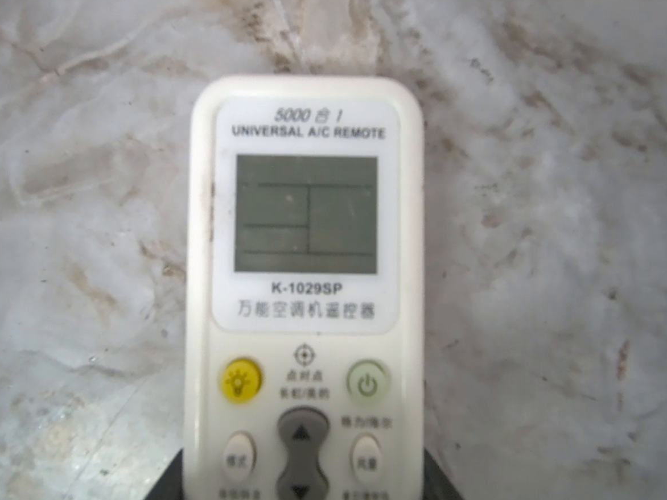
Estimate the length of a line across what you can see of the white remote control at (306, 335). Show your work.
Real size ≈ 4.7 cm
Edges: (186, 334), (423, 336)
Apparent size = √((423 - 186)² + (336 - 334)²) = 237 px
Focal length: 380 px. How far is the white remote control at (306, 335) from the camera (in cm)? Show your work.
Depth = focal length · real size / apparent size = 380 · 4.7 / 237 = 7.5 cm
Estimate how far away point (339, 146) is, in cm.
7.8
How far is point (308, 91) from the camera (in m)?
0.08
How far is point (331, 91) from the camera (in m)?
0.08
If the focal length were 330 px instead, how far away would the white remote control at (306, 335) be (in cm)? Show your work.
Depth = focal length · real size / apparent size = 330 · 4.7 / 237 = 6.5 cm
